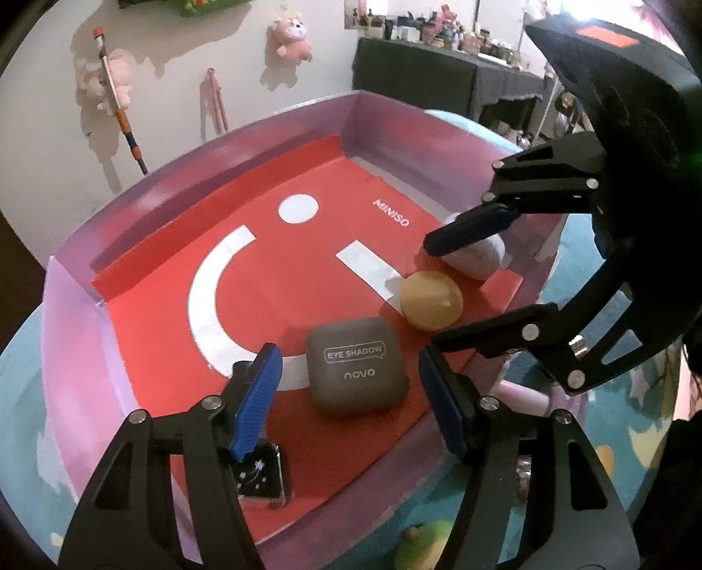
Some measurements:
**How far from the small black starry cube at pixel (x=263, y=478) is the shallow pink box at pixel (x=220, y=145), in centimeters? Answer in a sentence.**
Between the shallow pink box at pixel (x=220, y=145) and the small black starry cube at pixel (x=263, y=478), the distance is 21.4 centimeters.

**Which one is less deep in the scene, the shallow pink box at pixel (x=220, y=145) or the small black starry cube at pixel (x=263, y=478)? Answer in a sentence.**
Comparing how far the shallow pink box at pixel (x=220, y=145) and the small black starry cube at pixel (x=263, y=478) are from the camera, the nearer is the small black starry cube.

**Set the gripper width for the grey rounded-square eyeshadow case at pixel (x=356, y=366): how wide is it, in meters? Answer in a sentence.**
A grasp on the grey rounded-square eyeshadow case at pixel (x=356, y=366) requires a jaw opening of about 0.047 meters.

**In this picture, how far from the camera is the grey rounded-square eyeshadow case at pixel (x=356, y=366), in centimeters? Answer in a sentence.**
The grey rounded-square eyeshadow case at pixel (x=356, y=366) has a depth from the camera of 12.4 centimeters.

